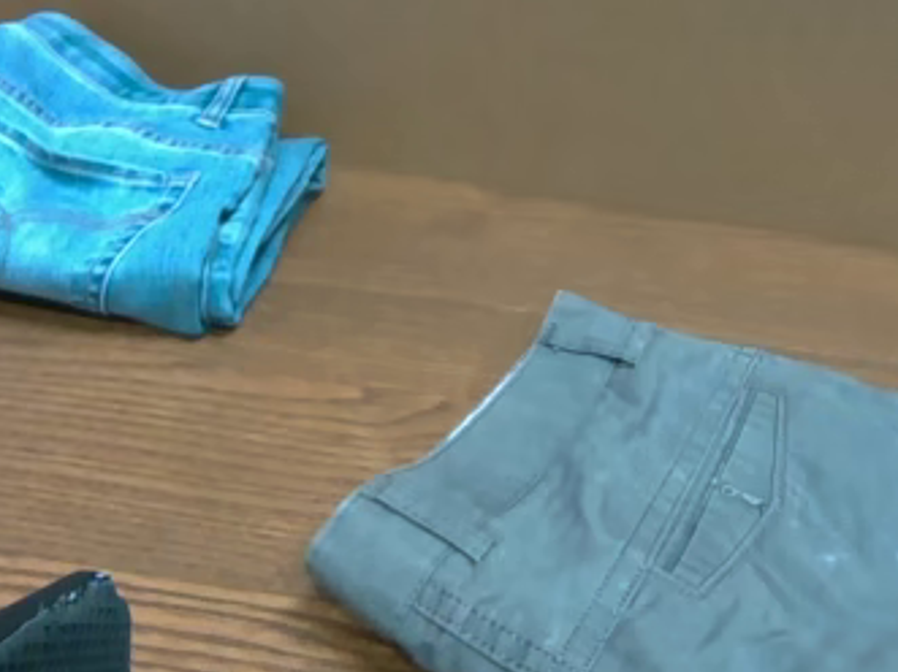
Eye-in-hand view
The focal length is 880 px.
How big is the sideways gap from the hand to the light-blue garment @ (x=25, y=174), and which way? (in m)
Something like 0.266 m to the left.
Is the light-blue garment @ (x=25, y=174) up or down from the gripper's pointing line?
Move the gripper down.
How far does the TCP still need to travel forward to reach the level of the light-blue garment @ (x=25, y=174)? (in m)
About 0.356 m, forward only.
